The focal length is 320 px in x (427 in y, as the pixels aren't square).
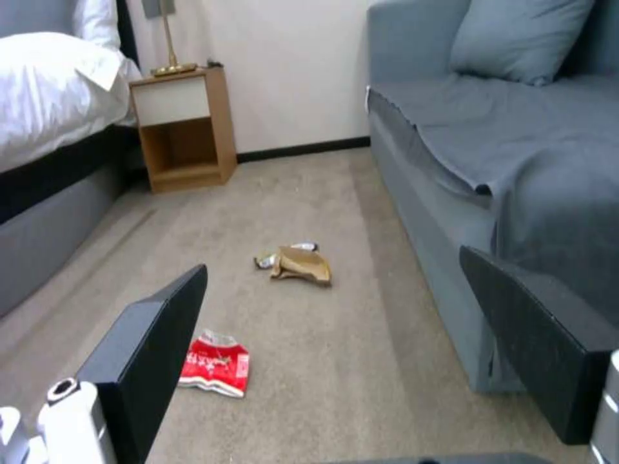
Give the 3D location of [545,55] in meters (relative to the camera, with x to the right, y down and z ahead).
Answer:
(0.733, -0.402, 0.971)

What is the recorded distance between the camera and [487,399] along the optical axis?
54.4 centimetres

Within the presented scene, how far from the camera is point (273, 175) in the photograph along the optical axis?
170.1 centimetres

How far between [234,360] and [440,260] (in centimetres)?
45.0

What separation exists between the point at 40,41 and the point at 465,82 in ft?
5.358

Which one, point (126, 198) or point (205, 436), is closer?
point (205, 436)

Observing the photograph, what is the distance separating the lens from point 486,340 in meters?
0.493

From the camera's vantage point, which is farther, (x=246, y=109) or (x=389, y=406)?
(x=246, y=109)

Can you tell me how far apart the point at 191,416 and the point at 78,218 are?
3.420ft

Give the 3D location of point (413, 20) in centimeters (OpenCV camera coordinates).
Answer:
(51.6, -76.7, 155.4)

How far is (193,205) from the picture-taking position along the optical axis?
1.479m

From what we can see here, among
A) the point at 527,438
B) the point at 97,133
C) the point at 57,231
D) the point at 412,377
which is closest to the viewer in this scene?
the point at 527,438

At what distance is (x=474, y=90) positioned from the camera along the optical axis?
1.002 m

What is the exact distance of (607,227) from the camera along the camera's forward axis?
14.83 inches

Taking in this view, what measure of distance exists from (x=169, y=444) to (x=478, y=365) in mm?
539

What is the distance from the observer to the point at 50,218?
1.114 meters

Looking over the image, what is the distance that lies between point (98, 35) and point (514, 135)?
1838 millimetres

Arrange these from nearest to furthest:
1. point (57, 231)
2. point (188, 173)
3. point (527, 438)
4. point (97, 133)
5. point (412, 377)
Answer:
point (527, 438)
point (412, 377)
point (57, 231)
point (97, 133)
point (188, 173)

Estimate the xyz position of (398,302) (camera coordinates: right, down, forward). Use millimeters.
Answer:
(219, 137, 775)

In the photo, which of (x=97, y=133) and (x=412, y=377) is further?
(x=97, y=133)

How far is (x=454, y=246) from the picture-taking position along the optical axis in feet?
1.804

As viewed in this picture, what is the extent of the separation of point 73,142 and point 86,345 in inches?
28.33

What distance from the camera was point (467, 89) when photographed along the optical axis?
3.418ft
